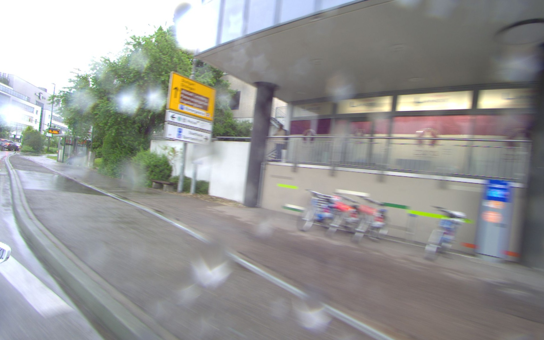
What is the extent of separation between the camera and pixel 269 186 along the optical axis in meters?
11.4

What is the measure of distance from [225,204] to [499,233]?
8.99 metres

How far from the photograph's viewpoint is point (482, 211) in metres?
7.09

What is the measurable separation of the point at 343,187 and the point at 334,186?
0.33 m

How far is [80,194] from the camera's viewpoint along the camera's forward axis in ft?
31.4

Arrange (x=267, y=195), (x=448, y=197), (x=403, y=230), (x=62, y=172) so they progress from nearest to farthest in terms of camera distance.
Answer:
(x=448, y=197)
(x=403, y=230)
(x=267, y=195)
(x=62, y=172)

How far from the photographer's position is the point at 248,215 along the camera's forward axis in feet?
31.7

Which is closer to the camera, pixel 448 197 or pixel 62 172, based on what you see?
pixel 448 197

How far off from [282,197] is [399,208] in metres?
4.33

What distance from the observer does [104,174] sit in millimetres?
19004

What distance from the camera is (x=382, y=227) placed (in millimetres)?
7482

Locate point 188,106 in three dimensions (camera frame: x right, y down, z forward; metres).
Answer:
(-3.89, -3.12, 12.83)

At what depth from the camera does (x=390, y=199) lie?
8380 mm

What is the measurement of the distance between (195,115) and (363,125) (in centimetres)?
757

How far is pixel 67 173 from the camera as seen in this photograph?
1805cm

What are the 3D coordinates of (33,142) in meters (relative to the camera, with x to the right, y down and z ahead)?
(-34.37, -4.87, 40.03)

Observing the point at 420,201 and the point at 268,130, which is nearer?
the point at 420,201

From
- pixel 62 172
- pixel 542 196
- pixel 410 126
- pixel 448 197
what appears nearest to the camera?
pixel 542 196

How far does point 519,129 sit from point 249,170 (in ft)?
29.9

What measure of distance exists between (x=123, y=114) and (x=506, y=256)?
1972 cm

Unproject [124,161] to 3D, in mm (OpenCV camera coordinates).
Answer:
(-9602, -994, 18066)

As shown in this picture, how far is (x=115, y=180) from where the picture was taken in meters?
18.0
